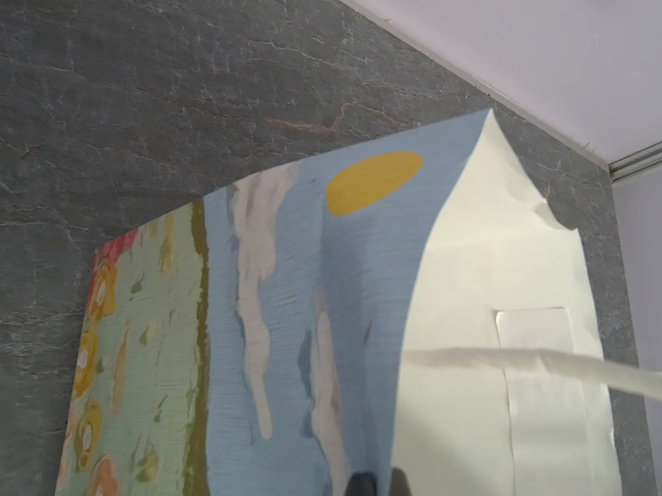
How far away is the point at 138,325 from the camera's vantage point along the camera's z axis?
201mm

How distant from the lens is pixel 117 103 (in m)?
0.359

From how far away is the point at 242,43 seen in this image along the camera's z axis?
0.435m

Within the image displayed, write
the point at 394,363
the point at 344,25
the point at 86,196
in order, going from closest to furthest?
the point at 394,363
the point at 86,196
the point at 344,25

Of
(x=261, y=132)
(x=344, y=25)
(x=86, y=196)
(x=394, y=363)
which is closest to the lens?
(x=394, y=363)

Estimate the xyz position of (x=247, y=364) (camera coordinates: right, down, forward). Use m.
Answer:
(-0.024, 0.033, 0.128)

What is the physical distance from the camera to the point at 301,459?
104mm

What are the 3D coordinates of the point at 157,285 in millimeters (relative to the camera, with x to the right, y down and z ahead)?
(-76, 16, 193)

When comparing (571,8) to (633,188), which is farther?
(633,188)

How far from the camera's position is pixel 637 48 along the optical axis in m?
0.573

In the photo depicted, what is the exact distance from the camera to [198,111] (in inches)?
15.43

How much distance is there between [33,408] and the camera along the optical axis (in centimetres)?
28.3

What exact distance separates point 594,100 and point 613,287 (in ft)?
0.997

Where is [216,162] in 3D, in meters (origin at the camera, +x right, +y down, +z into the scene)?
(-0.099, -0.071, 0.387)

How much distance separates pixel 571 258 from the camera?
8.00 inches

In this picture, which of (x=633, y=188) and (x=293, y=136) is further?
(x=633, y=188)

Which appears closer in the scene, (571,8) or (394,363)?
(394,363)

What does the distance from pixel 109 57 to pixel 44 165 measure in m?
0.103

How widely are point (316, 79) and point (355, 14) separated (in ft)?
0.404

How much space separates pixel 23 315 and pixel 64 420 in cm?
6.9

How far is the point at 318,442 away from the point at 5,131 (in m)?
0.332

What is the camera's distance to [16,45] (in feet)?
1.099

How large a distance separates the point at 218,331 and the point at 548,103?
2.360 ft
